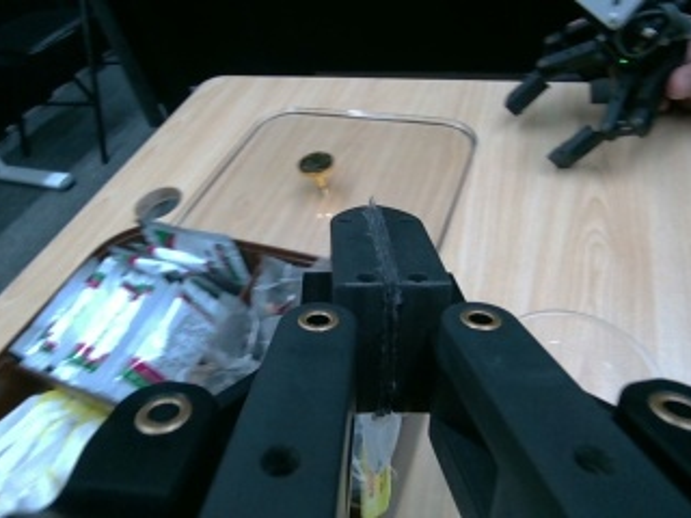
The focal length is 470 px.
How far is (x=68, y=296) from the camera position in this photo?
12.66 inches

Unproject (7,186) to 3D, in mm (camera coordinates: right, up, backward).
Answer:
(-1388, 298, -1898)

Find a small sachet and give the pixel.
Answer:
[372,471]

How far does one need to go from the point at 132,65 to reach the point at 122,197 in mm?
1168

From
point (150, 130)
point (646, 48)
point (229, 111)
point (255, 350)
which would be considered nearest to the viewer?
point (255, 350)

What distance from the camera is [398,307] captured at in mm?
90

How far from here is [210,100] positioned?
60.2 cm

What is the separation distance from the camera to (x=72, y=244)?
45.3 centimetres

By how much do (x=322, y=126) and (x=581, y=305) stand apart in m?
0.326

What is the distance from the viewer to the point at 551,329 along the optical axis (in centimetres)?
31.3

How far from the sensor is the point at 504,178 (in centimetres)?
41.7

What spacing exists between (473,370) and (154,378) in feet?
0.805

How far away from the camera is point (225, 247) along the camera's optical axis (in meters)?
0.319

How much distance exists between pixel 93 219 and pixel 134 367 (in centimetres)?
27.4

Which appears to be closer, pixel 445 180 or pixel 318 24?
pixel 445 180

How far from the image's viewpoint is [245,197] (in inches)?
17.99

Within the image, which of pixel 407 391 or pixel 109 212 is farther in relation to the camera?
pixel 109 212

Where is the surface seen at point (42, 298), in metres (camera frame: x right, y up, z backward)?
(-0.269, -0.035, -0.410)
